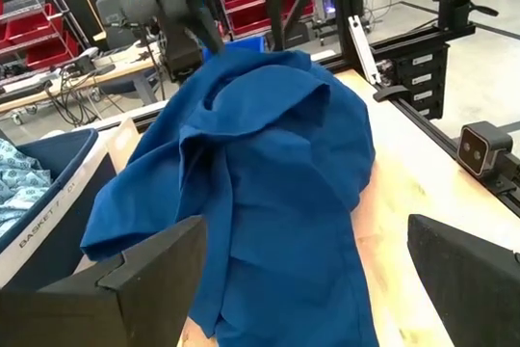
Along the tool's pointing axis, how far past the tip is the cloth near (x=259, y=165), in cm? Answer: That'd be 12.7 cm.
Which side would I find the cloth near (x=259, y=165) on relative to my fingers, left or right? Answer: My answer: left.
